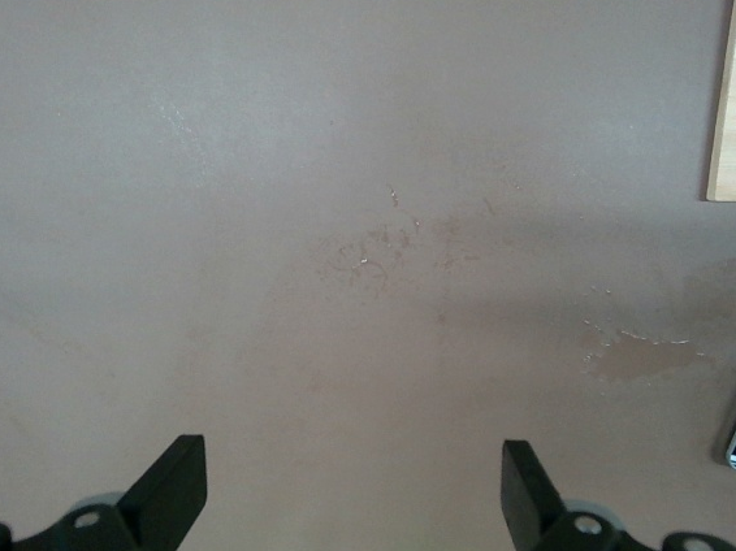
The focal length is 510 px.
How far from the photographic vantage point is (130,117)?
1.846ft

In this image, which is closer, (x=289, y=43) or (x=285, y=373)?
(x=289, y=43)

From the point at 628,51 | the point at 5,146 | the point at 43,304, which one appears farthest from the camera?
the point at 43,304

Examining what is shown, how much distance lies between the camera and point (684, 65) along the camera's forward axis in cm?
52.3

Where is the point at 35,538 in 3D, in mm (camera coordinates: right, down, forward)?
(-70, 55, 107)

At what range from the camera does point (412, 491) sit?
644 millimetres

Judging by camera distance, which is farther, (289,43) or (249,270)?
(249,270)

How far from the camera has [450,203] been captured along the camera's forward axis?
1.858 feet

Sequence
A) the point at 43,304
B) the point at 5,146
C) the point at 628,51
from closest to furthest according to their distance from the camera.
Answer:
the point at 628,51
the point at 5,146
the point at 43,304

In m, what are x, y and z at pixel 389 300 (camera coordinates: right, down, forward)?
(0.026, 0.030, 0.593)

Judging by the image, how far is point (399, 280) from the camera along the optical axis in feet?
1.93

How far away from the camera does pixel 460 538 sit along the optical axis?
65.6 centimetres

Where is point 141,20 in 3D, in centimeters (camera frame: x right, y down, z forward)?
(-24.1, -27.2, 54.1)

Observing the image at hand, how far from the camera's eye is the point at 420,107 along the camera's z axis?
54.6 centimetres

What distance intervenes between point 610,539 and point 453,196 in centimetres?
48.9

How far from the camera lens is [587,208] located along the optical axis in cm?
56.0

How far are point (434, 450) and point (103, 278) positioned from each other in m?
0.45

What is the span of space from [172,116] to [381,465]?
484mm

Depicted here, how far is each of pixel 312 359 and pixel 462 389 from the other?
186mm

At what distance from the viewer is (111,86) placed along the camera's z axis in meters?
0.56

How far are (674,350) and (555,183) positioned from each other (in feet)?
0.82

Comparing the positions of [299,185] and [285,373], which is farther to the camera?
[285,373]

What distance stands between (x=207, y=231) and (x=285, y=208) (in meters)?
0.10
